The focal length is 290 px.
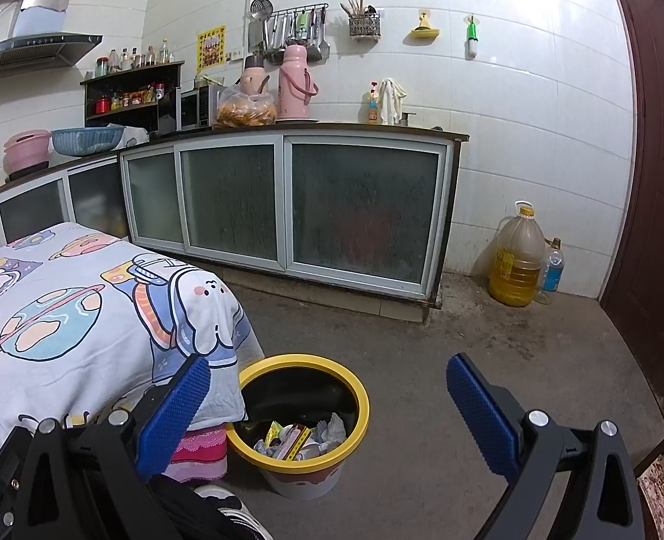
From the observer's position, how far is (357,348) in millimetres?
1033

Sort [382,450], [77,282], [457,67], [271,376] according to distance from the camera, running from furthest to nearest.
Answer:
[457,67], [382,450], [271,376], [77,282]

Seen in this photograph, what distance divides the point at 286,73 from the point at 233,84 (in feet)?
1.931

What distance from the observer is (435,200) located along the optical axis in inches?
36.75

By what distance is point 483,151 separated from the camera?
1.271 metres

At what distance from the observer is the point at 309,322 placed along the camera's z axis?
1.169 m

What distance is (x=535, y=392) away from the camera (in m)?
0.778

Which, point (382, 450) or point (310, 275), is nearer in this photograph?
point (382, 450)

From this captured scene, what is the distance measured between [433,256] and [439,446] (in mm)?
643

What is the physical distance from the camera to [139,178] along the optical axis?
1.370 meters

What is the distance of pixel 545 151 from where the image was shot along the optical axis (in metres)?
1.134

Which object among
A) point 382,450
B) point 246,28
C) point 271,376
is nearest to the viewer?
point 271,376

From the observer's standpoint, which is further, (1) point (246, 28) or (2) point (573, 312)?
(1) point (246, 28)

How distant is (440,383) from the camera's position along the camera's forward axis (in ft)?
2.849

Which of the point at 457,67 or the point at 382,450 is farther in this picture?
the point at 457,67

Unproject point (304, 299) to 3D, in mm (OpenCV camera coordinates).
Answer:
(-122, 129, 1302)

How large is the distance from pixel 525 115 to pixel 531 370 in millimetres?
1210

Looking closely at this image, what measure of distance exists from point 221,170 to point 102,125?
1.452 meters

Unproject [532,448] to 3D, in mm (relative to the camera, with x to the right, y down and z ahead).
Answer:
(50, 44, 50)

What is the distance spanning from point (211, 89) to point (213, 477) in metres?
1.641

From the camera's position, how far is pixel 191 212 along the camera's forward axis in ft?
4.320

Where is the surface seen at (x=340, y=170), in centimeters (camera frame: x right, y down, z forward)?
(3.2, -35.8, 101.9)

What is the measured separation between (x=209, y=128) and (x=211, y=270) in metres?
0.711
